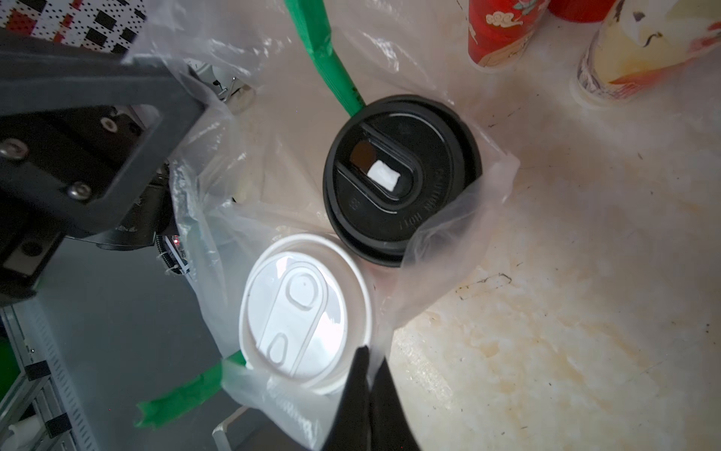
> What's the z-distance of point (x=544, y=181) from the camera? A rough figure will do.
27 centimetres.
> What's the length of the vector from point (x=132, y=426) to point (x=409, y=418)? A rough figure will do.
47 centimetres.
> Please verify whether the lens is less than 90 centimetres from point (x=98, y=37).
Yep.
